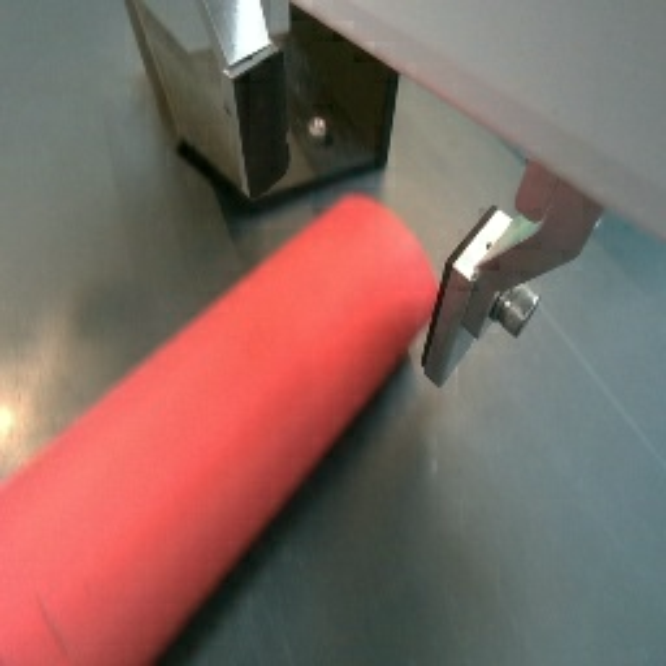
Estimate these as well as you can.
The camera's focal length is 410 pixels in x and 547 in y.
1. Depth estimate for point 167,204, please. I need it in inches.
Around 7.8 inches.
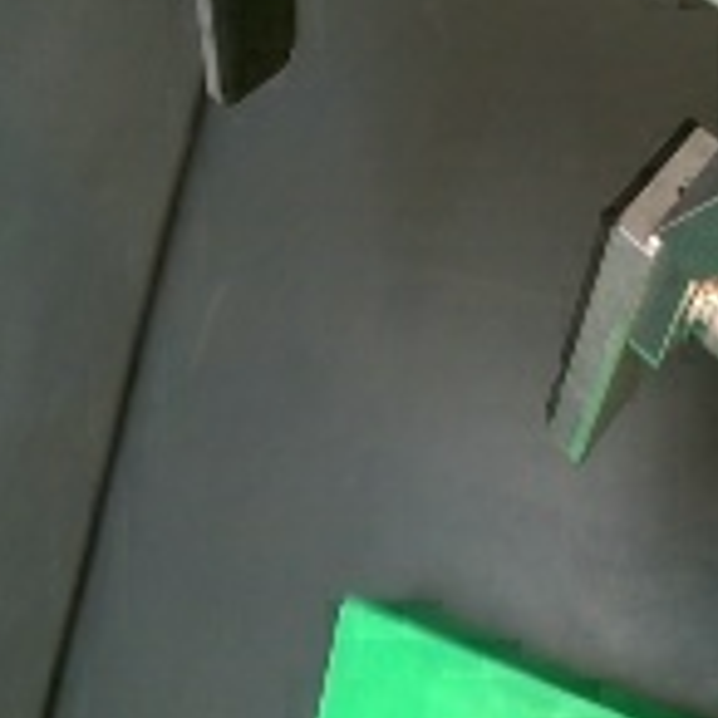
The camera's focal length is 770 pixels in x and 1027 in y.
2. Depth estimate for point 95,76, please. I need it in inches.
Around 11.7 inches.
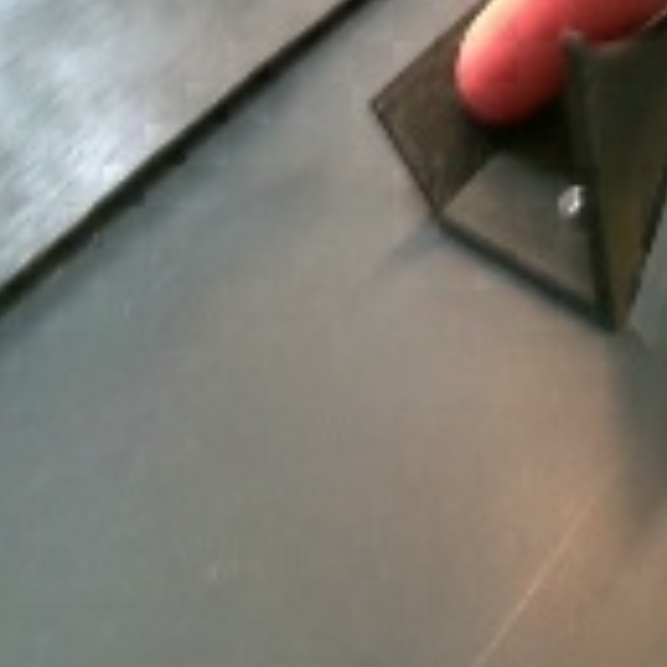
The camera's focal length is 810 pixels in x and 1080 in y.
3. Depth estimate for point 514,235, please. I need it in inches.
Around 10.5 inches.
